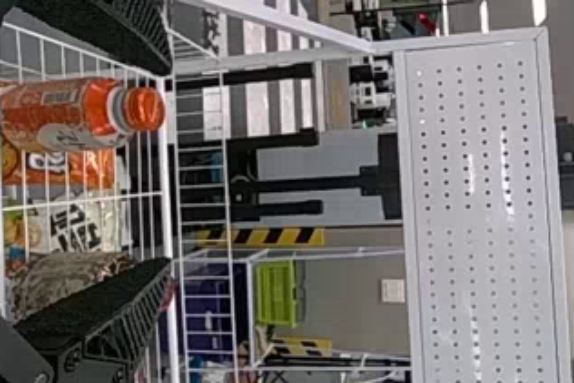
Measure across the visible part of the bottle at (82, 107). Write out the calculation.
Real size: about 6.2 cm
Opposite edges: (80, 78), (85, 149)
Size in the image = sqrt((85 - 80)^2 + (149 - 78)^2) = 71 px
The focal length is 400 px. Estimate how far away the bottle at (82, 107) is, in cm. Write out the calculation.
Distance = focal length * real size / size in the image = 400 * 6.2 / 71 = 34.9 cm
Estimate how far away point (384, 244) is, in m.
2.143
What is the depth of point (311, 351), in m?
2.150
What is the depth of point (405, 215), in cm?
51.3
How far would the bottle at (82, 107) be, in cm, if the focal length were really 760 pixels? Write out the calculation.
Distance = focal length * real size / size in the image = 760 * 6.2 / 71 = 66.4 cm
